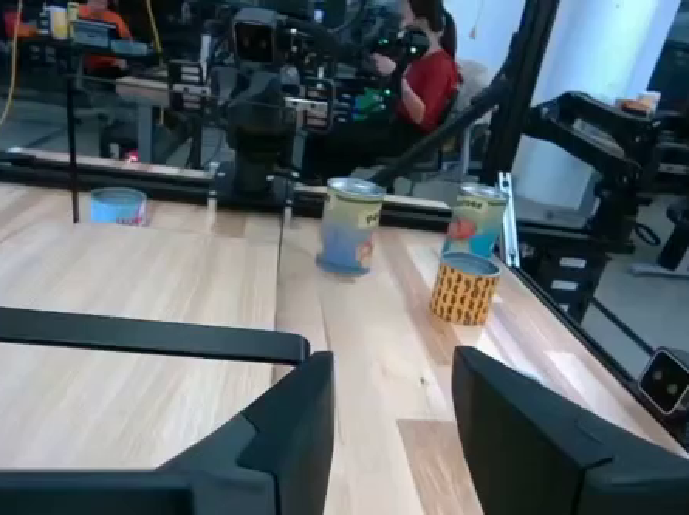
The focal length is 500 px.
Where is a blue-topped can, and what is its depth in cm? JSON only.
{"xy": [355, 195], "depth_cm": 55.6}
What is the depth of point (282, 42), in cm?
54.3
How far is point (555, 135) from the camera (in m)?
0.987
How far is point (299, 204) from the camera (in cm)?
74.3
